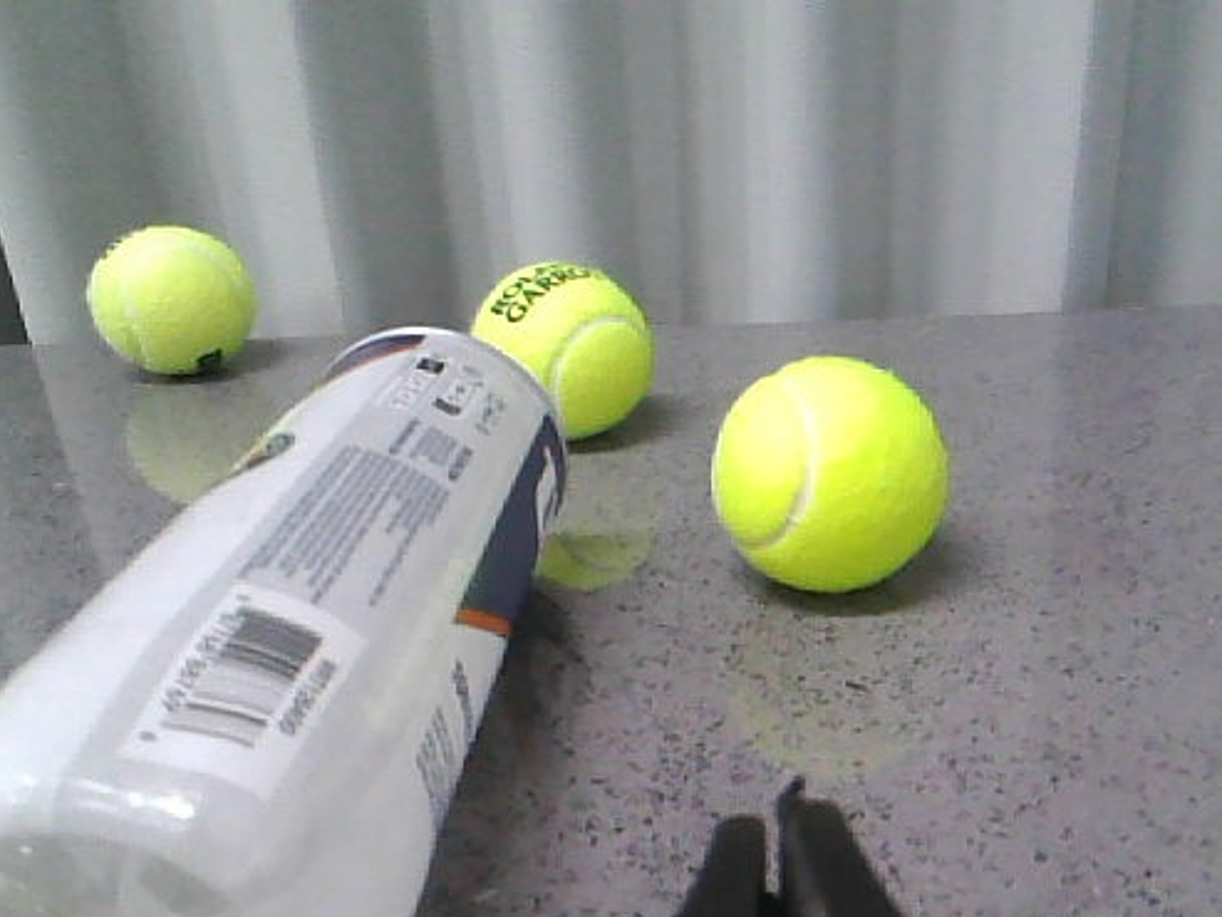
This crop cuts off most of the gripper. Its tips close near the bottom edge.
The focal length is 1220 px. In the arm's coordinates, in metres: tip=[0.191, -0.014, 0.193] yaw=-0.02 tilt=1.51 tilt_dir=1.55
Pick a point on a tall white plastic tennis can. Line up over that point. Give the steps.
Tall white plastic tennis can: at (296, 672)
Going straight down, the gripper lands: below the image
Offset right in the image ≈ -0.079 m
Offset up in the image ≈ 0.078 m
Image right, in the arm's axes = (cos(yaw), sin(yaw)) = (cos(-0.02), sin(-0.02)) = (1.000, -0.020)
Image up, in the arm's axes = (-sin(yaw), cos(yaw)) = (0.020, 1.000)
Move = offset right · image right + offset up · image up = -0.079 · (1.000, -0.020) + 0.078 · (0.020, 1.000) = (-0.077, 0.080) m
New position = tip + move = (0.191, -0.014) + (-0.077, 0.080) = (0.114, 0.066) m
Length of the move = √((-0.077)² + 0.080²) = 0.111 m
Lined up to begin with (within 0.02 m)? 0.111 ≥ 0.02, so no
